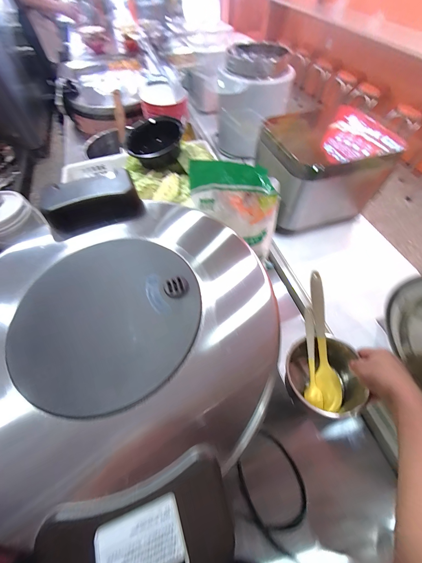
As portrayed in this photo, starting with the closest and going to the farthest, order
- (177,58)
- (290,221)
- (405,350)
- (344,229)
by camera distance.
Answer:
(405,350)
(290,221)
(344,229)
(177,58)

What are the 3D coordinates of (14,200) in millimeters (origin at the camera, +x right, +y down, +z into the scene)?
(-1353, -558, 1577)

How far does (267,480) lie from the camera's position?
715 mm

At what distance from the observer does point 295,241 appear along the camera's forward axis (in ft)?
2.366

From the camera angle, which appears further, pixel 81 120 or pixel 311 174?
pixel 81 120

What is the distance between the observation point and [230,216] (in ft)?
1.914

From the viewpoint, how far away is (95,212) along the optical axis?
0.349 meters

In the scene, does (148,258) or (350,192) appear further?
(350,192)

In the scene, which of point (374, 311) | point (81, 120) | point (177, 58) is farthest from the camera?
point (177, 58)

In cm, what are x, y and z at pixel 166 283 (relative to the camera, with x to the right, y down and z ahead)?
(-5.3, 0.3, 27.8)

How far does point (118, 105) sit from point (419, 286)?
49.80 inches

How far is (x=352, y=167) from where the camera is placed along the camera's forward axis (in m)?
0.566

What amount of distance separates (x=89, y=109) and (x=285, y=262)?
3.743ft

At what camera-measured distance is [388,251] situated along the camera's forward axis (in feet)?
2.498

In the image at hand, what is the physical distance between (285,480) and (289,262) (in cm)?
66.3

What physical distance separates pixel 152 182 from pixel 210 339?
48.5 cm

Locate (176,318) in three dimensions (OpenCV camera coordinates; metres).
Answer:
(-0.038, 0.041, 0.255)

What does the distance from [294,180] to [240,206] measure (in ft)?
0.570

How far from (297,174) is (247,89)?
696 millimetres

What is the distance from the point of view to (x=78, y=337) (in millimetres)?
245

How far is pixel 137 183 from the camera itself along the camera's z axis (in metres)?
0.620

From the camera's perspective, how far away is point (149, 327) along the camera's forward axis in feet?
0.829

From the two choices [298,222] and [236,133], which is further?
[236,133]
